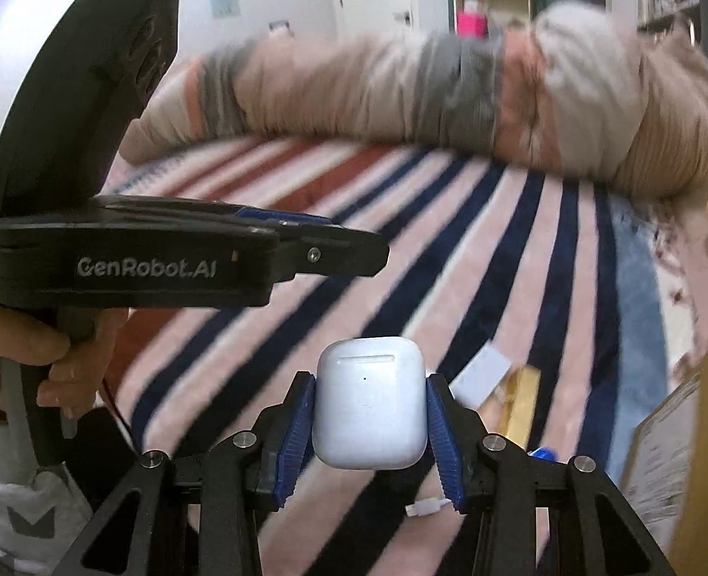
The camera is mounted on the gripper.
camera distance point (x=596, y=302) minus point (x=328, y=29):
-27 cm
